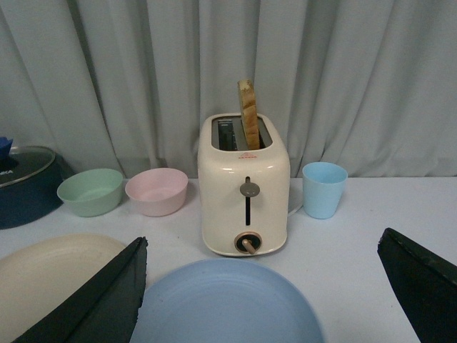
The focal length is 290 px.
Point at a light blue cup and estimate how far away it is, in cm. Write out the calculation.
Position in the image: (318, 193)
Edges: (324, 162), (324, 218)
Span in pixels = 218 − 162 = 56 px
True span ≈ 10.0 cm
Distance from the camera = focal length × true span / span in pixels = 290 × 10.0 / 56 = 51.8 cm
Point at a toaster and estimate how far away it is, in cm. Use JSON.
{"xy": [243, 182], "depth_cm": 35.7}
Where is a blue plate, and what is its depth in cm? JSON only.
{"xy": [221, 300], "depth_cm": 36.3}
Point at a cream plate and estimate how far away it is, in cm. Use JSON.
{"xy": [43, 273], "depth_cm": 40.5}
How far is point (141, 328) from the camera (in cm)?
32.3
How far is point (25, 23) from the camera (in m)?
0.447
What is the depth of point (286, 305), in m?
0.345
